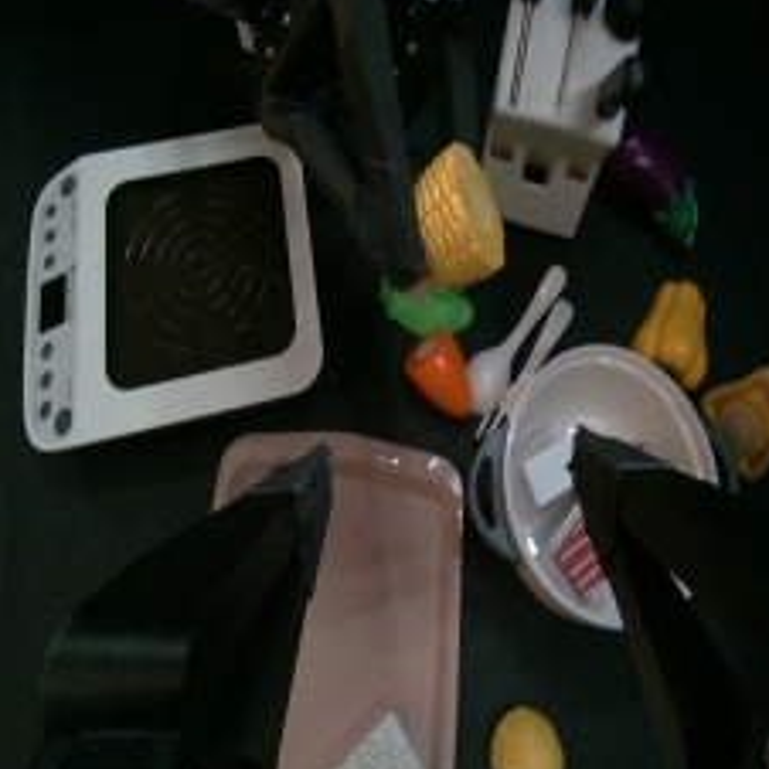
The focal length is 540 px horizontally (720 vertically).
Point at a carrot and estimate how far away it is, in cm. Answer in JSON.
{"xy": [444, 372], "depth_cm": 32.5}
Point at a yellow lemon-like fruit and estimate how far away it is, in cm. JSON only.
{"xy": [525, 757], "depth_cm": 27.0}
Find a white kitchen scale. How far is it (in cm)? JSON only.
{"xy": [182, 273], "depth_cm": 32.9}
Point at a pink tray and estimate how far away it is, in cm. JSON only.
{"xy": [331, 614], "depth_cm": 30.4}
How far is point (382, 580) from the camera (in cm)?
31.2
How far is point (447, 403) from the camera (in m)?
0.33
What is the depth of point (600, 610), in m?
0.28
